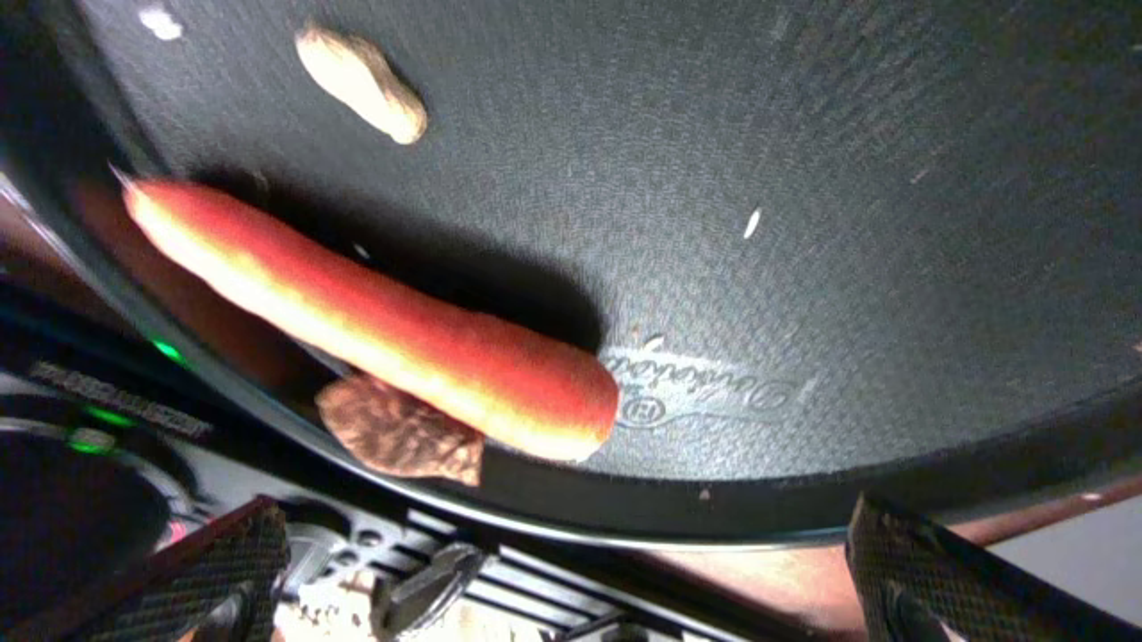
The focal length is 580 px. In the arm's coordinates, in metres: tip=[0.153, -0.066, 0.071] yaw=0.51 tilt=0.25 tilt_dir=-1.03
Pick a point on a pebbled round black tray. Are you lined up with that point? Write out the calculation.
Pebbled round black tray: pixel (857, 214)
Going straight down, the gripper lands at: (570, 249)
Offset right in the picture: about 0.075 m
Offset up in the picture: about 0.011 m
Picture right, in the arm's axes = (cos(yaw), sin(yaw)) = (cos(0.51), sin(0.51)) = (0.873, 0.488)
Picture up, in the arm's axes = (-sin(yaw), cos(yaw)) = (-0.488, 0.873)
Move = offset right * picture right + offset up * picture up = 0.075 * (0.873, 0.488) + 0.011 * (-0.488, 0.873) = (0.060, 0.046) m
Target = tip + move = (0.153, -0.066) + (0.060, 0.046) = (0.213, -0.020) m
Length of the move = sqrt(0.060^2 + 0.046^2) = 0.076 m
Lined up (within 0.02 m)? 0.076 >= 0.02, so no
